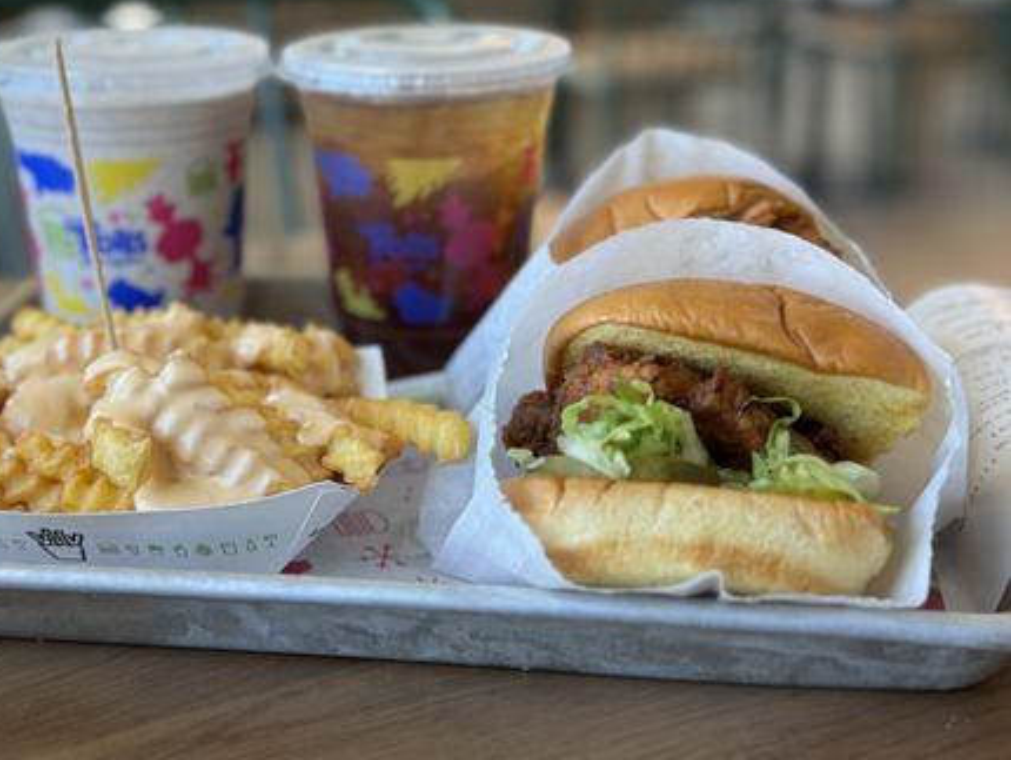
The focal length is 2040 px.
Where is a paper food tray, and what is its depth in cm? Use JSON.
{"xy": [104, 532], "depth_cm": 55.8}
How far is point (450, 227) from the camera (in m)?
0.749
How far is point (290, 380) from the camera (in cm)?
65.1
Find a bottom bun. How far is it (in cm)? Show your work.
Position in the image: (701, 537)
Opposite edges: (513, 504), (889, 551)
Apparent size = √((889 − 513)² + (551 − 504)²) = 379 px
Actual size ≈ 9.9 cm
Depth = focal length × actual size / apparent size = 2040 × 9.9 / 379 = 53.3 cm
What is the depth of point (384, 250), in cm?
75.5
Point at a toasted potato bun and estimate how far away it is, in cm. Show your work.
Position in the image: (765, 351)
Opposite edges: (581, 304), (929, 394)
Apparent size = √((929 − 581)² + (394 − 304)²) = 359 px
Actual size ≈ 10.4 cm
Depth = focal length × actual size / apparent size = 2040 × 10.4 / 359 = 59.1 cm
